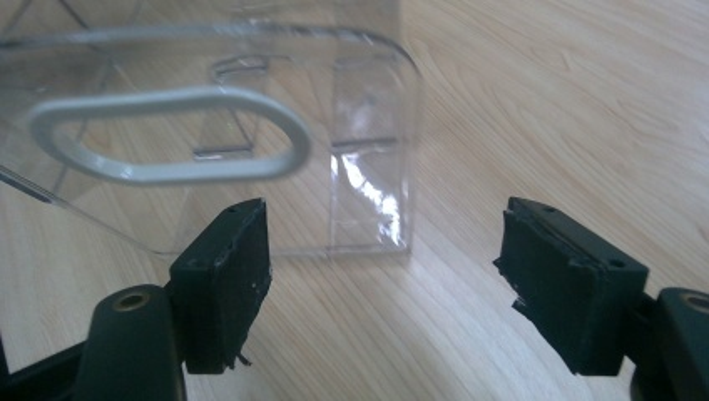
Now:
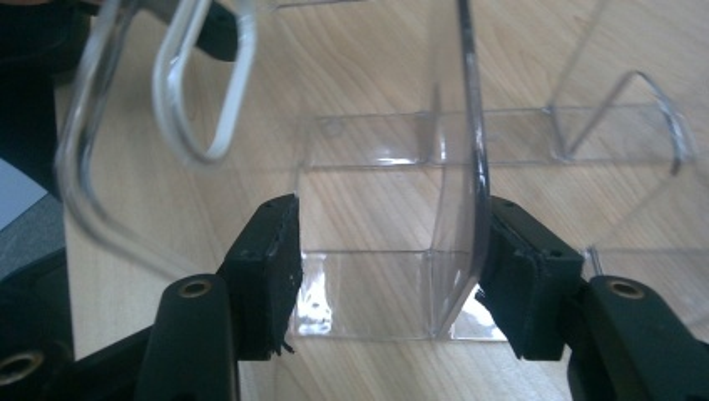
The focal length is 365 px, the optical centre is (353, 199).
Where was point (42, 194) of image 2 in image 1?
out of view
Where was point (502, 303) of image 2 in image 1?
on the gripper
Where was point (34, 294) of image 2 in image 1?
out of view
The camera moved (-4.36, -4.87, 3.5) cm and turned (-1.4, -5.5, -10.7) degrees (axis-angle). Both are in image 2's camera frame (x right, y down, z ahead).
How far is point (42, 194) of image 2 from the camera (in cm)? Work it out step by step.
Same point in image 1: out of view, so can't triangulate
Depth by eye ~ 102.2 cm
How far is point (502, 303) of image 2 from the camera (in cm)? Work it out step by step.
Same point in image 1: it moves with the camera, so can't triangulate
Depth by eye ~ 8.0 cm
